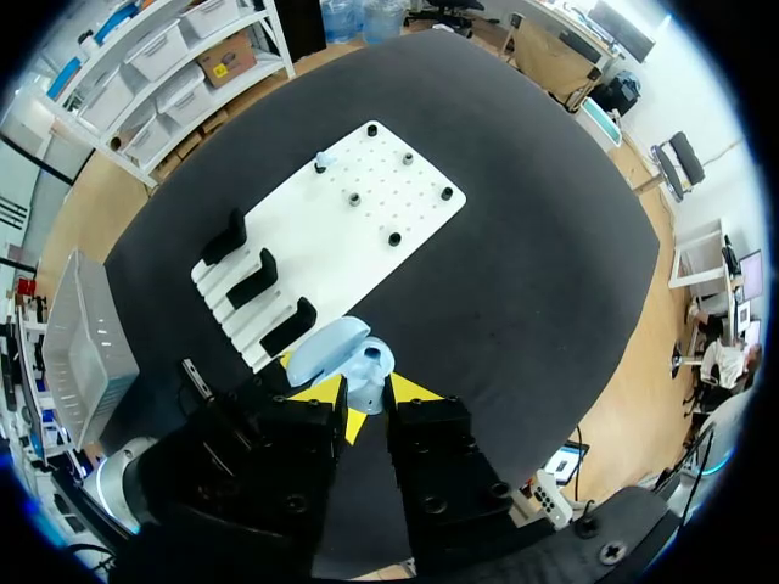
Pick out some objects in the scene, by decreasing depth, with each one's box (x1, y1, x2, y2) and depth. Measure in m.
- brown cardboard box: [201, 108, 229, 134]; 1.123 m
- brown cardboard box: [175, 130, 202, 159]; 1.102 m
- white pegboard: [191, 122, 466, 371]; 0.258 m

